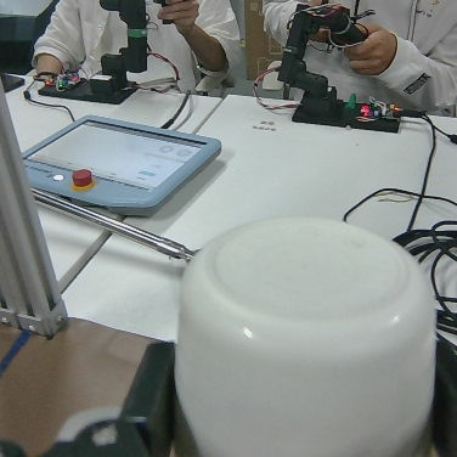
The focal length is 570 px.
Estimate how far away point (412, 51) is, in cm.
122.2
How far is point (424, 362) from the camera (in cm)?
11.8
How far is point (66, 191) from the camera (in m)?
0.825
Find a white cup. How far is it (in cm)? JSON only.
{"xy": [305, 334], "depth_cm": 10.6}
